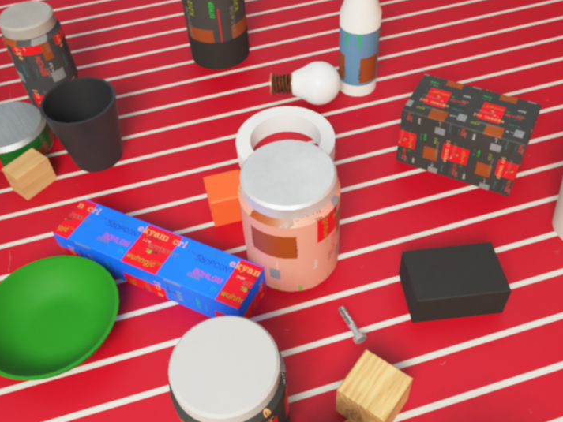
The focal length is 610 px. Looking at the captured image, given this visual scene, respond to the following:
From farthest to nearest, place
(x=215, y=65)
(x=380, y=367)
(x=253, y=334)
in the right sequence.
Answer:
(x=215, y=65), (x=380, y=367), (x=253, y=334)

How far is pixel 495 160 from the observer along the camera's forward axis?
1.914 ft

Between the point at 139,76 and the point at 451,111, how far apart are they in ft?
1.304

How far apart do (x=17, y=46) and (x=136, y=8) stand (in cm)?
28.2

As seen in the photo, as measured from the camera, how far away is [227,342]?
402mm

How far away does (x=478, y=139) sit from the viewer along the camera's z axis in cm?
57.6

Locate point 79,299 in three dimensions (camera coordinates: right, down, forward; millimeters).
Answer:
(-182, 80, 549)

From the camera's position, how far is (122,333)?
52.9 centimetres

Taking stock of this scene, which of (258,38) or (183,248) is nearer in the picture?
(183,248)

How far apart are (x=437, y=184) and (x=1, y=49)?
0.609 m

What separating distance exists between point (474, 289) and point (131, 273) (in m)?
0.296

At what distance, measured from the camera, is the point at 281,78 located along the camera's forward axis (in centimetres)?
69.8

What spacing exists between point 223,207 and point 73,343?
7.10 inches

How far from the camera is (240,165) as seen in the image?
65.0cm

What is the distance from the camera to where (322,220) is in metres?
0.481

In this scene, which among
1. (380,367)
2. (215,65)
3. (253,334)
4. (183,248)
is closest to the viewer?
(253,334)

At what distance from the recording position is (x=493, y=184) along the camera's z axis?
0.606m

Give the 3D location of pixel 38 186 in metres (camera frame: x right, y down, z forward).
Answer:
(-0.257, -0.026, 0.640)

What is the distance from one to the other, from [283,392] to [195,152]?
34.4 cm

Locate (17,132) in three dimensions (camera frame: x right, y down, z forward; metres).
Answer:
(-0.286, -0.086, 0.657)

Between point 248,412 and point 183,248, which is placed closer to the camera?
point 248,412

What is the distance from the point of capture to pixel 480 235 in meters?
0.579
